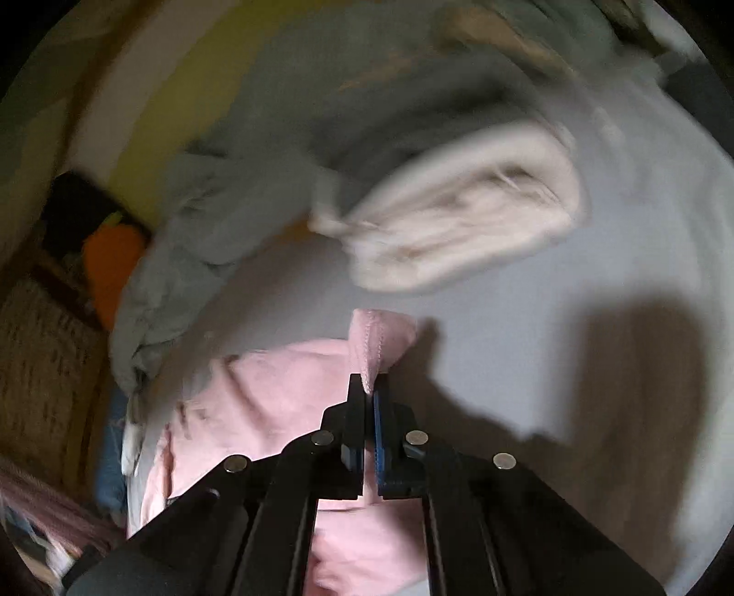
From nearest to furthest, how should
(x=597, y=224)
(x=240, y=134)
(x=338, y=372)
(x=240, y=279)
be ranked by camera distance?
(x=597, y=224) → (x=338, y=372) → (x=240, y=279) → (x=240, y=134)

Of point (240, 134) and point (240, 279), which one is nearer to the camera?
point (240, 279)

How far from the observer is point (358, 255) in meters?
0.214

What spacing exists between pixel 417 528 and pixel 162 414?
1.861ft

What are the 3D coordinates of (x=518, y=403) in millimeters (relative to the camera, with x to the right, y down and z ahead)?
(66, 41, 105)

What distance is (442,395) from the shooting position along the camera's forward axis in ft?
0.432

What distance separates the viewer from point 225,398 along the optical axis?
26.6cm

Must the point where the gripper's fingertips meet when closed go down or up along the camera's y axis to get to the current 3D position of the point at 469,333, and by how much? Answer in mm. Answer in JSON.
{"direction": "up", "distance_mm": 24}

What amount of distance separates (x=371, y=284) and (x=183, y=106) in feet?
3.113

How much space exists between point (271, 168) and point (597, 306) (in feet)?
1.395

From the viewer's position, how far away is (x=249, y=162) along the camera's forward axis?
19.29 inches

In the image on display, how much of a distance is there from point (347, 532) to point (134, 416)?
683mm

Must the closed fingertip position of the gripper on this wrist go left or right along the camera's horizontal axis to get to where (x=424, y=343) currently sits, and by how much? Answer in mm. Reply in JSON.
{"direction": "right", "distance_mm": 31}

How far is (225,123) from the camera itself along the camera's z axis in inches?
25.23

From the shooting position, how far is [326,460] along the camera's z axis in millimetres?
73

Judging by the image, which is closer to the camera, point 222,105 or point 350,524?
point 350,524

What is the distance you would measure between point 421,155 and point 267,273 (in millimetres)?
287

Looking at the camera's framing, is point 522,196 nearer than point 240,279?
Yes

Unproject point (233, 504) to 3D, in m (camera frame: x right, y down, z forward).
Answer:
(-0.032, 0.047, 0.050)

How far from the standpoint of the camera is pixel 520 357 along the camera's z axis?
0.115m

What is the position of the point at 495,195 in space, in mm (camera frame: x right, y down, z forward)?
(72, -63, 137)

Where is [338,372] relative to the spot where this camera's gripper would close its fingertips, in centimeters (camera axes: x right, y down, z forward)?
(-1.9, 0.5, 5.2)

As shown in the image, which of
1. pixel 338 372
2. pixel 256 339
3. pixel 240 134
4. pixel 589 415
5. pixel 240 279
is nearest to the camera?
pixel 589 415

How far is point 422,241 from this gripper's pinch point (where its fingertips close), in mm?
91

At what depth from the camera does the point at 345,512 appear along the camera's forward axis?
0.127 metres

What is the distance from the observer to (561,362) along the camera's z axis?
0.100m

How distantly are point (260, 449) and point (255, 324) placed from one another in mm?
164
